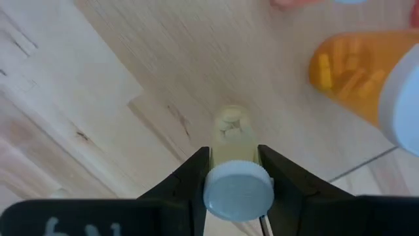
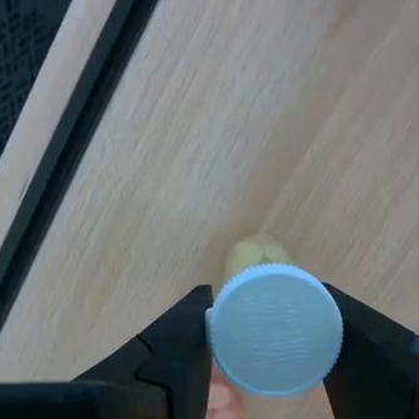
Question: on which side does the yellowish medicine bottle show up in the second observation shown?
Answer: right

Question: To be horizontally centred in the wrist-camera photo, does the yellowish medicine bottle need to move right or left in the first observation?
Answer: left

